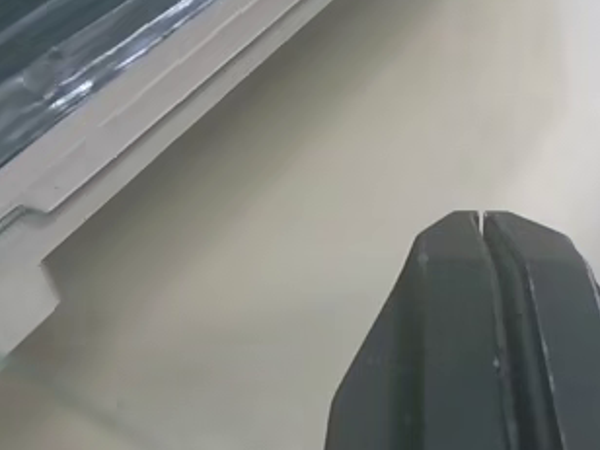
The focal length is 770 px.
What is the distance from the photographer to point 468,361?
0.064 m

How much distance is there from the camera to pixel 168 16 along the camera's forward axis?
0.644 feet

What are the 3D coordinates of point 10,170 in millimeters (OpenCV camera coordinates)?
(-54, -11, 156)

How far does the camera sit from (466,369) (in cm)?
6.4

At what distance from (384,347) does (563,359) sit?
16 millimetres

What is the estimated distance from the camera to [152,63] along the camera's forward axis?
175mm

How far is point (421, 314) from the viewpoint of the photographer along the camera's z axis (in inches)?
2.68

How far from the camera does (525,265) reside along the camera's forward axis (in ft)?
0.238

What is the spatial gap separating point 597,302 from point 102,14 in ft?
0.584

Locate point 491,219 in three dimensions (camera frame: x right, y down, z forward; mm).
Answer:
(21, -1, 84)

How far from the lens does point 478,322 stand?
0.221 feet

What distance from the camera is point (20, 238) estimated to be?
0.151 m

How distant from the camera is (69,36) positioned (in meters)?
0.220

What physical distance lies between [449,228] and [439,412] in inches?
1.05

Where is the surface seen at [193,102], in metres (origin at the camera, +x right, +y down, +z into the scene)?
(-0.023, -0.028, 0.177)
